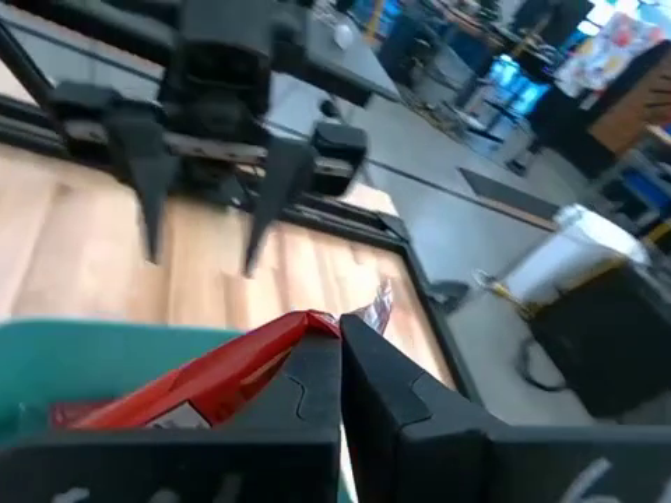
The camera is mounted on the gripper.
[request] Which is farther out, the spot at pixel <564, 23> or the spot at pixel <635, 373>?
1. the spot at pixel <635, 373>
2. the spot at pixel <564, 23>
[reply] 2
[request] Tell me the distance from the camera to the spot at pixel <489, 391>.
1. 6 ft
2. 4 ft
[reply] 1
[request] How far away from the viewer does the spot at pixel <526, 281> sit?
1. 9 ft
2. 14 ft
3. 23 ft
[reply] 1
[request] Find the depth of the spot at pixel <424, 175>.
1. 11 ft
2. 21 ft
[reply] 1
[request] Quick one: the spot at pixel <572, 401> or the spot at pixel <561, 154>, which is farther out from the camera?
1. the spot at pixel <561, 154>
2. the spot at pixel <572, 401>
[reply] 1
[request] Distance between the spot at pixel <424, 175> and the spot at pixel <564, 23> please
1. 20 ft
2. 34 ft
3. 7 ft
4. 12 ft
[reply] 3
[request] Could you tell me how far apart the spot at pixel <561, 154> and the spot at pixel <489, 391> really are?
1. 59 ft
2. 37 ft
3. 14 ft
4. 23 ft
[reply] 3
